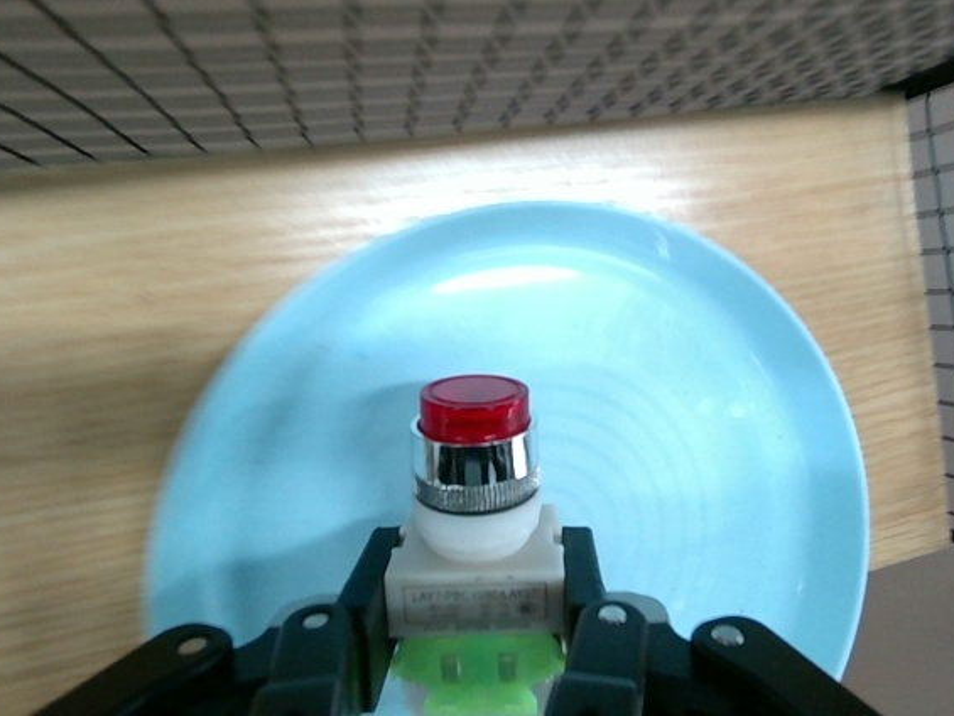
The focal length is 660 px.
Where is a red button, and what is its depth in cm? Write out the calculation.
Pixel: (468, 411)
Opposite edges: (421, 410), (527, 410)
Size in the image = 527 - 421 = 106 px
Real size ~ 2.2 cm
Distance from the camera = focal length * real size / size in the image = 660 * 2.2 / 106 = 13.7 cm
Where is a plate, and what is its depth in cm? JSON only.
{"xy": [696, 433], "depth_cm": 22.6}
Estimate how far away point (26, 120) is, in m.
0.156
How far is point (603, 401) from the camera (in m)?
0.217
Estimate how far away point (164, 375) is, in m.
0.202
